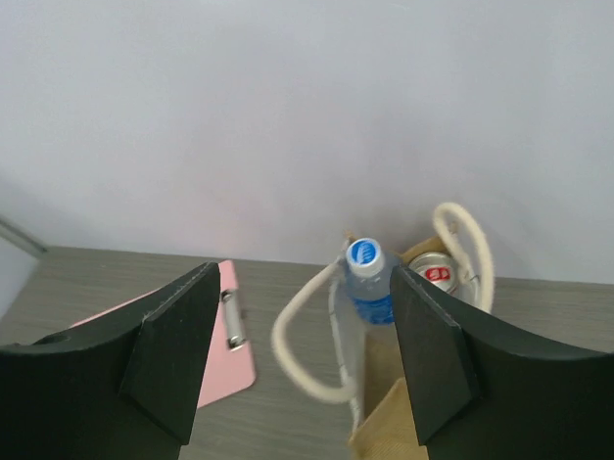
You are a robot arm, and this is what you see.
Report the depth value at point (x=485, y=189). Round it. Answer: 39 cm
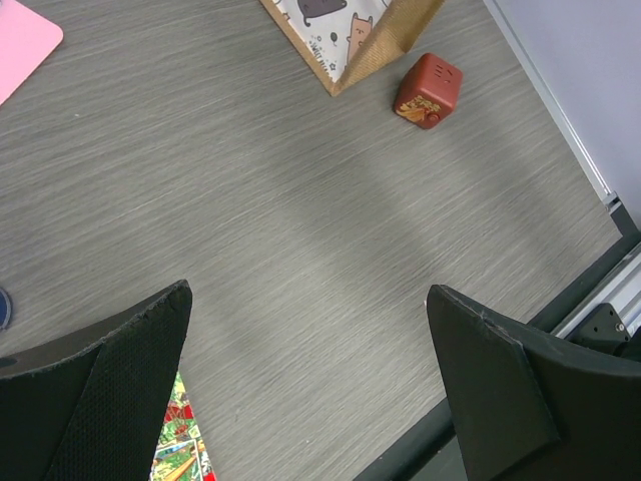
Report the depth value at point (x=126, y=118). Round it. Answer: 38 cm
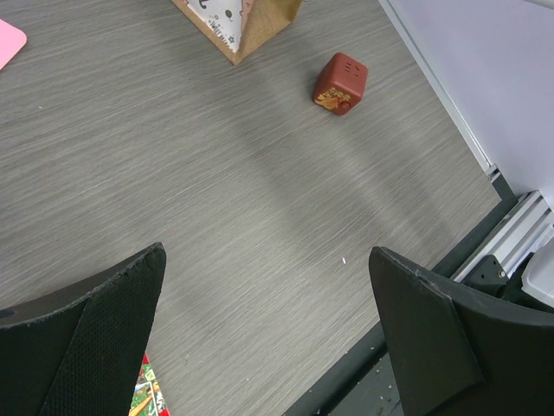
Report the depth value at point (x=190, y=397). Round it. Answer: 36 cm
